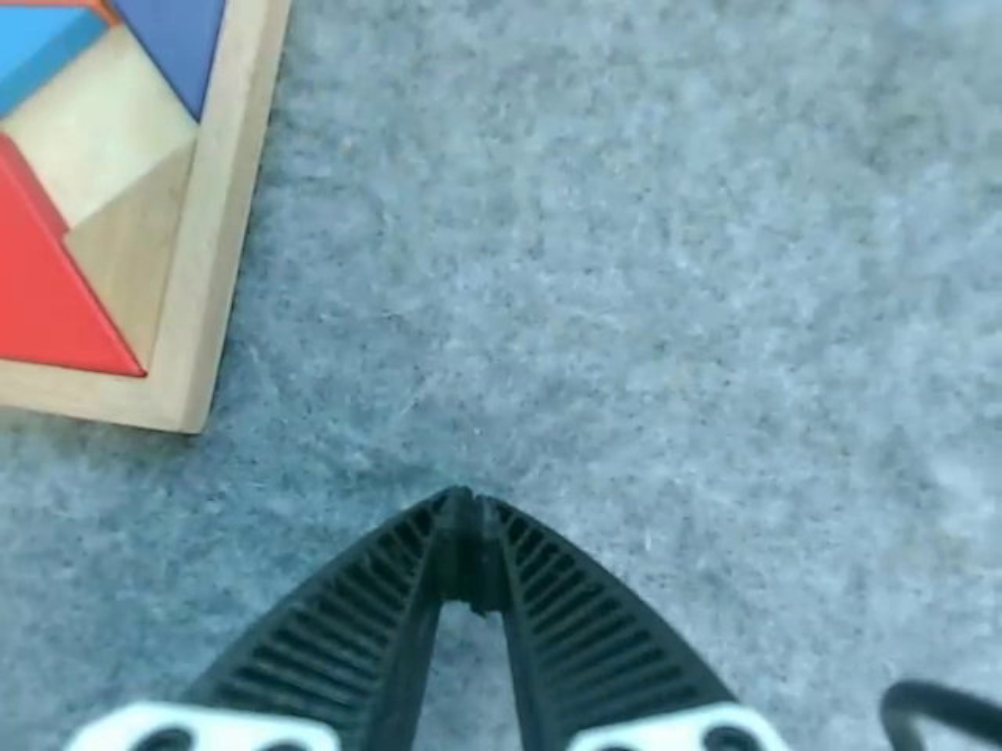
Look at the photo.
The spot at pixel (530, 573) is 1.2 inches above the table.
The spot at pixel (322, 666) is 2.0 inches above the table.
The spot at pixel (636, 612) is 1.5 inches above the table.
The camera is 5.4 inches above the table.
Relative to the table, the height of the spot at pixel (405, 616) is 1.6 inches.
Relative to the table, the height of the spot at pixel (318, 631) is 1.8 inches.
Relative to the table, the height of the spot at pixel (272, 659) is 2.0 inches.
